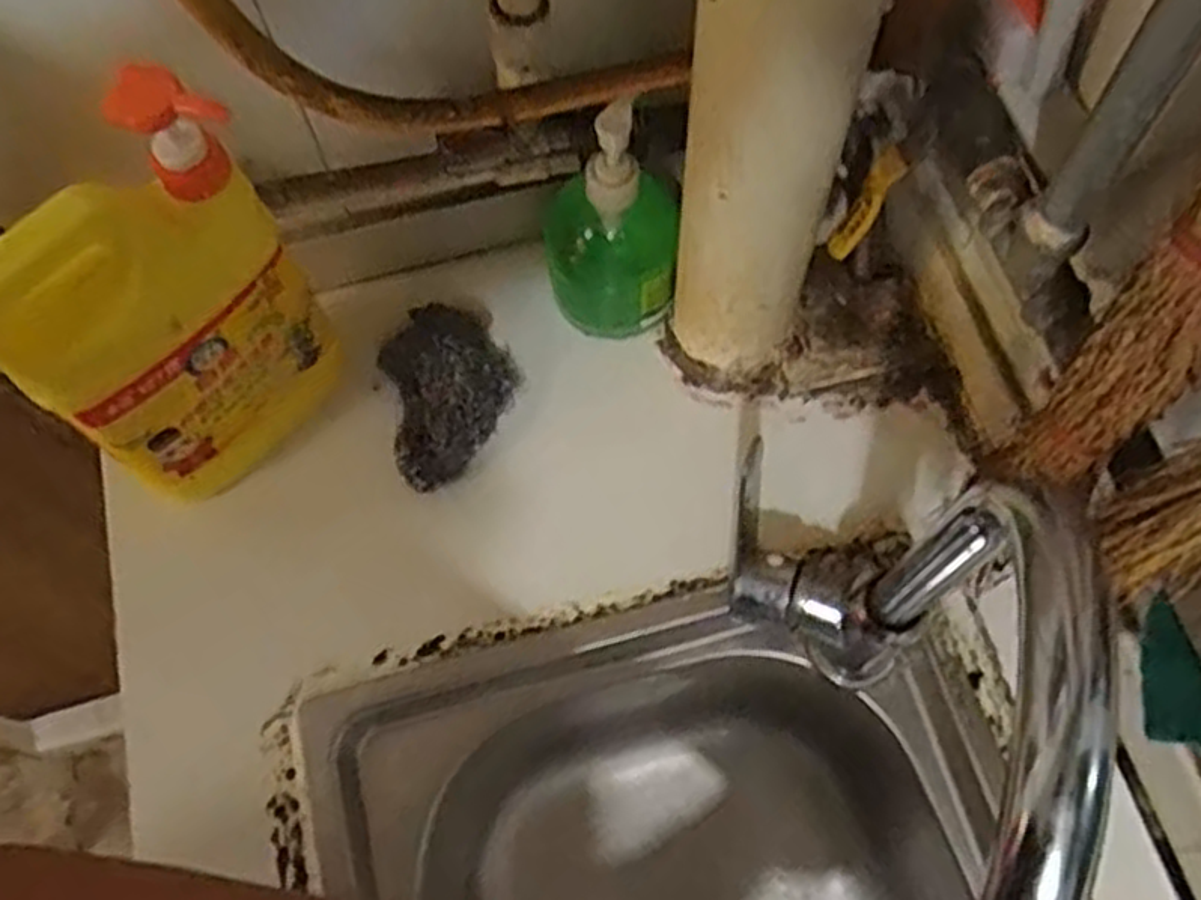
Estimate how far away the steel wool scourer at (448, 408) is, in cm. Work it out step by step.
Opposite edges: (431, 302), (431, 492)
True span ≈ 11.8 cm
Span in pixels = 492 - 302 = 190 px
Focal length ≈ 1010 px
Depth = focal length * true span / span in pixels = 1010 * 11.8 / 190 = 62.7 cm
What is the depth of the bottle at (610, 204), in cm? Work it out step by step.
Opposite edges: (616, 99), (616, 338)
True span ≈ 14.1 cm
Span in pixels = 338 - 99 = 239 px
Depth = focal length * true span / span in pixels = 1010 * 14.1 / 239 = 59.6 cm
